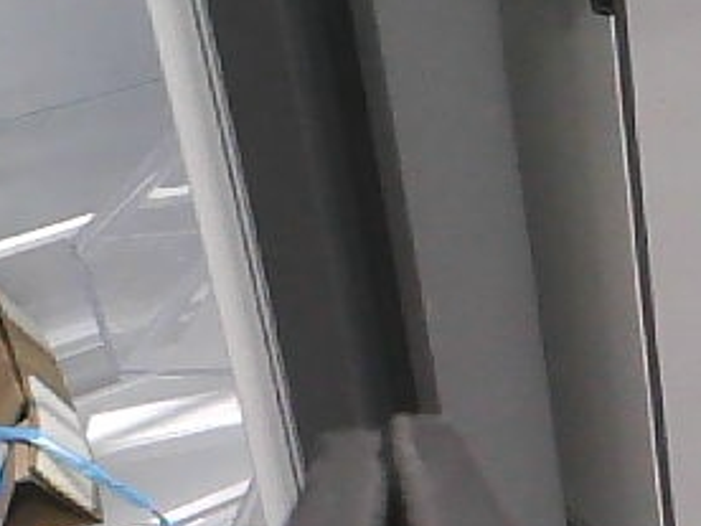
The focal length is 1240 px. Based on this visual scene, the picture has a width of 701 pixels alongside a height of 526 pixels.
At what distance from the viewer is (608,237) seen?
1215 mm

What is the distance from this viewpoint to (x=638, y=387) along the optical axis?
127.3 cm

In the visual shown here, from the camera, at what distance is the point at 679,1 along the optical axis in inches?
44.20

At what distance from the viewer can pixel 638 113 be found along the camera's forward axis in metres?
1.14

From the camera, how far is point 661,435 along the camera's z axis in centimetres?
128.6

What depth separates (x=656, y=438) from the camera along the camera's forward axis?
1290 millimetres

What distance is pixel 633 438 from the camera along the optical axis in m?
1.31

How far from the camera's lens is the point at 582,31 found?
112.6cm

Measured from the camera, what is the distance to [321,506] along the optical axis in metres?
0.10
